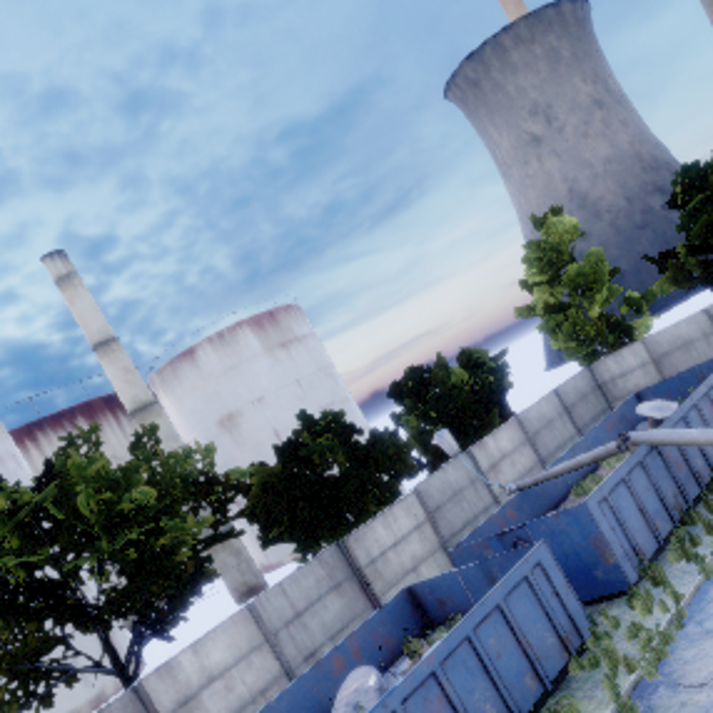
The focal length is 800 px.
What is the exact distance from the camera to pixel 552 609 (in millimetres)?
14595

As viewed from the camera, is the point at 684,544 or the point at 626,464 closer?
the point at 684,544

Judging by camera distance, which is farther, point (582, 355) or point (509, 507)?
point (582, 355)

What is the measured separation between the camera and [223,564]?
52748 millimetres

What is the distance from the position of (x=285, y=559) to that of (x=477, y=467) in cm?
3770

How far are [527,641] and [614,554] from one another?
347 cm

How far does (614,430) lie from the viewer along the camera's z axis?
25.6 metres

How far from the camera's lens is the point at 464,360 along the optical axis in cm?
3170

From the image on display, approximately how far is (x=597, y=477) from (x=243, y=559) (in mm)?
34601

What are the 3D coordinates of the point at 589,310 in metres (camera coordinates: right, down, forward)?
(9.98, -1.85, 32.62)

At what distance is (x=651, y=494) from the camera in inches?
706

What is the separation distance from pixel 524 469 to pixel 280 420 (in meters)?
35.1

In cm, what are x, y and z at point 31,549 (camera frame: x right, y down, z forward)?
(-729, 458, 1980)

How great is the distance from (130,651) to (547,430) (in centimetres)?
1516

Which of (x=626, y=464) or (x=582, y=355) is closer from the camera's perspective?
(x=626, y=464)

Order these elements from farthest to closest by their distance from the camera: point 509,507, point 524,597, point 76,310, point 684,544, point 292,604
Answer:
point 76,310, point 509,507, point 292,604, point 684,544, point 524,597

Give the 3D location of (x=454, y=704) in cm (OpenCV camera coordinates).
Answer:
(163, 562, 1241)

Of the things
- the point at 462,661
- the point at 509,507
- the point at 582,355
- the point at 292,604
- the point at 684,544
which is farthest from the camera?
the point at 582,355

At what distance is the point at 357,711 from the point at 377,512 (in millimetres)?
10572

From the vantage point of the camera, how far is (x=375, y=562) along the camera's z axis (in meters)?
21.2

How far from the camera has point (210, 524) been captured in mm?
23189

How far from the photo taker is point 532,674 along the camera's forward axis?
13649 millimetres

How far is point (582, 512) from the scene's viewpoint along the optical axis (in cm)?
1629
